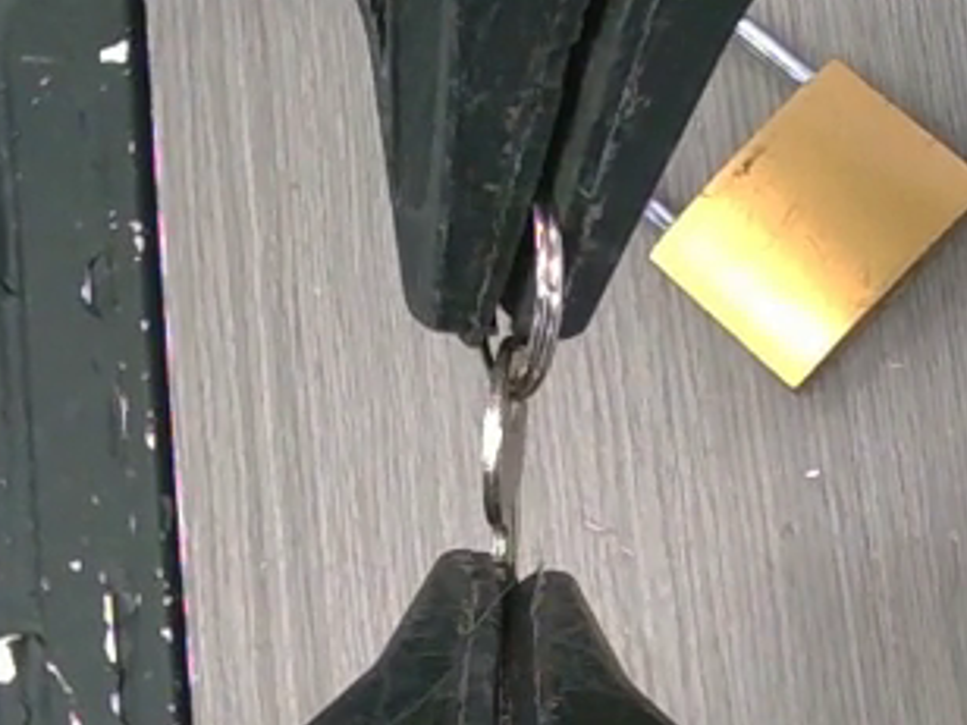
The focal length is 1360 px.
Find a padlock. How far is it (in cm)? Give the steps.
Location: (817, 218)
Endpoints: (695, 300), (880, 91)
Size in pixels = sqrt((880 - 695)^2 + (300 - 91)^2) = 279 px
Physical size: about 6.6 cm
Depth = focal length * physical size / size in pixels = 1360 * 6.6 / 279 = 32.2 cm
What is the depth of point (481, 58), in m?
0.101
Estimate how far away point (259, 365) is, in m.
0.374
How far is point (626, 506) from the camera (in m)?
0.345
